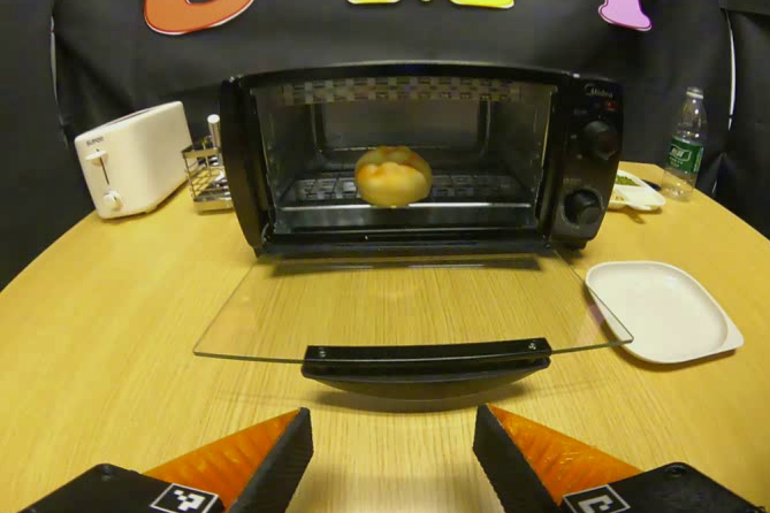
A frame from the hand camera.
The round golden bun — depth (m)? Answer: Depth: 0.283 m.
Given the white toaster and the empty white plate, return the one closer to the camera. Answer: The empty white plate, it seems.
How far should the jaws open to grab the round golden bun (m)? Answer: Roughly 0.063 m.
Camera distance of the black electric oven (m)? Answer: Around 0.245 m.
